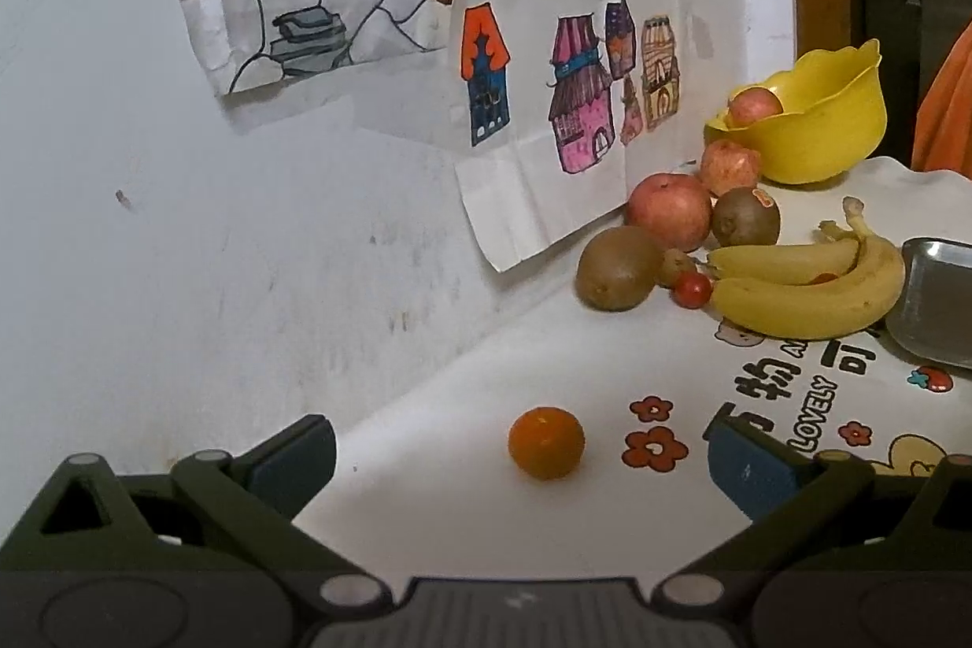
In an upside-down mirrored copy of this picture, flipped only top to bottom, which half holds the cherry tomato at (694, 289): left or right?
Right
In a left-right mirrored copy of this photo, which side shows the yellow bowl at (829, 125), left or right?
Left
